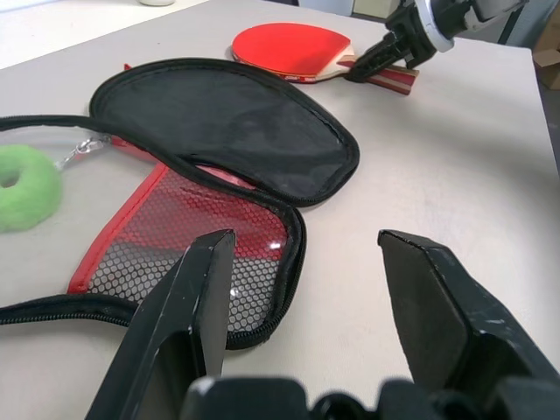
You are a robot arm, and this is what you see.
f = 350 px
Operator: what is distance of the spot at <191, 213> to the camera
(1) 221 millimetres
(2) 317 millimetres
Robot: (1) 221 millimetres
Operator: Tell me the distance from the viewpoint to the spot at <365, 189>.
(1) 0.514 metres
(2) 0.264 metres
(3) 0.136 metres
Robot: (2) 0.264 metres
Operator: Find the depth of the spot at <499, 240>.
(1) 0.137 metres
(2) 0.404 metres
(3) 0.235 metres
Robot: (3) 0.235 metres
